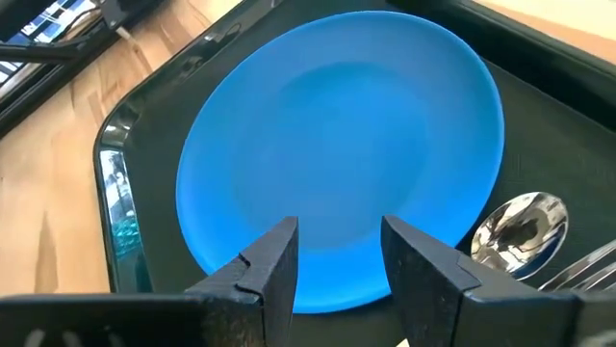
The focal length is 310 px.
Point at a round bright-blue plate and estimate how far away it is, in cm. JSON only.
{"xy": [345, 134], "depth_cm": 24.5}
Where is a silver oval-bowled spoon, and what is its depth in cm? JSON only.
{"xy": [521, 234], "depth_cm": 17.1}
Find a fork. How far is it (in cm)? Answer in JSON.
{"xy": [570, 274], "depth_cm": 15.8}
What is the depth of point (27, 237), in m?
0.35
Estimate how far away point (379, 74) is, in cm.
25.3
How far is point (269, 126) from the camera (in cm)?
27.7
